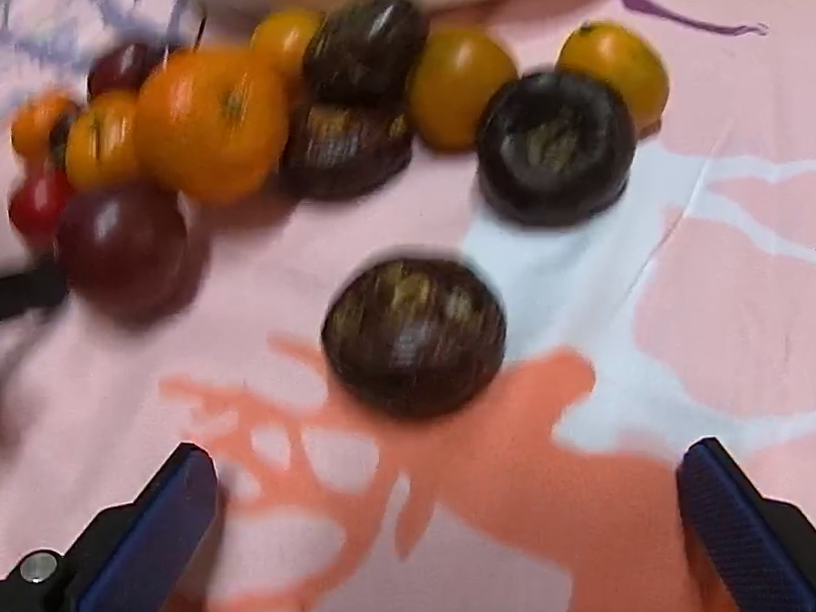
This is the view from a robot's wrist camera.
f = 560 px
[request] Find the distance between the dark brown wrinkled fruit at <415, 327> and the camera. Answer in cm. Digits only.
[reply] 12
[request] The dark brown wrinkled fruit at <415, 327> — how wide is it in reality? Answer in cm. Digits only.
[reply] 4
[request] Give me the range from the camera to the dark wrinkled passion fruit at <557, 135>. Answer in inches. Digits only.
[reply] 6
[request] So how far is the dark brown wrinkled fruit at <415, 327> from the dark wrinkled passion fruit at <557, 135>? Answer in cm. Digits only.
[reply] 6
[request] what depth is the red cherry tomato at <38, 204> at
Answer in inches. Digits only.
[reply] 6
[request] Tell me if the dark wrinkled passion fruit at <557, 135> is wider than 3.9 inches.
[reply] no
